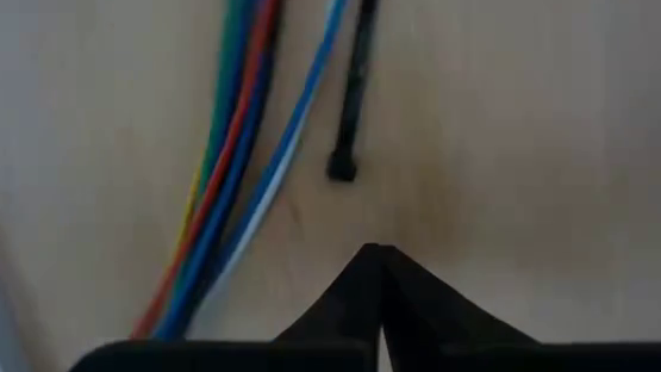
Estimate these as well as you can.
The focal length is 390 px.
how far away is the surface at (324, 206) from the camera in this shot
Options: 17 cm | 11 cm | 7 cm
11 cm
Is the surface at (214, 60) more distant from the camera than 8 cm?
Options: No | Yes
Yes
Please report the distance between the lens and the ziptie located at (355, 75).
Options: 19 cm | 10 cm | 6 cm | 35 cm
10 cm
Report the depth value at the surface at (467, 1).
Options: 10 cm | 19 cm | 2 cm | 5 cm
10 cm
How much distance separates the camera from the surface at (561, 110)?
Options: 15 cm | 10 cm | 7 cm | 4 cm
10 cm
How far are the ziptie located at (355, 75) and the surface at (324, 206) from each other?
4 cm.
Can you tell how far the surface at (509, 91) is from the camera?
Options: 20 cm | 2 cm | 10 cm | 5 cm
10 cm
